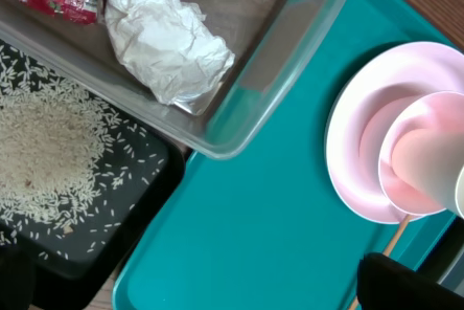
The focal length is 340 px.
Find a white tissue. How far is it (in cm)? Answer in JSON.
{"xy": [179, 59], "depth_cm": 25.8}
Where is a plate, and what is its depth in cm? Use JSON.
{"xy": [422, 67], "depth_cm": 32.9}
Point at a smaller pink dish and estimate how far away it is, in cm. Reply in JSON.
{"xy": [443, 111], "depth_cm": 33.2}
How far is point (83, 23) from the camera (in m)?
0.279
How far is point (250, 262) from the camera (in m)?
0.364
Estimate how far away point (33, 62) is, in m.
0.281
